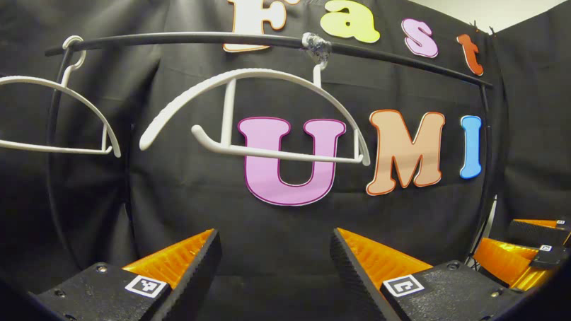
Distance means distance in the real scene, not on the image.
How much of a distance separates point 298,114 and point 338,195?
0.976ft

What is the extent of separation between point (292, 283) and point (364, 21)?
1088mm

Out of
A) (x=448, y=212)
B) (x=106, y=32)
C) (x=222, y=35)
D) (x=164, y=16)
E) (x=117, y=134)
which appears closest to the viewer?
(x=222, y=35)

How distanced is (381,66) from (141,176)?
0.863 meters

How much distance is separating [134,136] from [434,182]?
1002 mm

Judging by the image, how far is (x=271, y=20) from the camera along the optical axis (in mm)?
632

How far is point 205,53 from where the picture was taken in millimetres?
621

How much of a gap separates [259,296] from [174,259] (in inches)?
27.45

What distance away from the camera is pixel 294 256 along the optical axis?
65.0 cm

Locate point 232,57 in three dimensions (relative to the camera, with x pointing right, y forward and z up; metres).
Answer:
(-0.169, 0.634, 0.367)

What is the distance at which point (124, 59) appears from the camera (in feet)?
1.471

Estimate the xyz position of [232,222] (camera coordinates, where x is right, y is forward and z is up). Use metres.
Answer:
(-0.148, 0.616, -0.205)

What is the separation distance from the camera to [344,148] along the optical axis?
2.154 feet

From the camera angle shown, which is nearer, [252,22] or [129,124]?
[129,124]

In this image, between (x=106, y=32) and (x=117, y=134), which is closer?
(x=106, y=32)

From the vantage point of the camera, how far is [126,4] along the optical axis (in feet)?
1.218

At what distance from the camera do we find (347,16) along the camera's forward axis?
65.4cm

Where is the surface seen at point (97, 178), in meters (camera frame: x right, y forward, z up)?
(-0.482, 0.440, -0.079)

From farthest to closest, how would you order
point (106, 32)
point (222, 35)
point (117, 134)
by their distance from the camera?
point (117, 134)
point (106, 32)
point (222, 35)

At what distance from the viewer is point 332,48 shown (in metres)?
0.266

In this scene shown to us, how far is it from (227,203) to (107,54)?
568 mm

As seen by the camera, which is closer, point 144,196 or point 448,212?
point 144,196

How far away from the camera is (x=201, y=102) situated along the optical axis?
618 mm
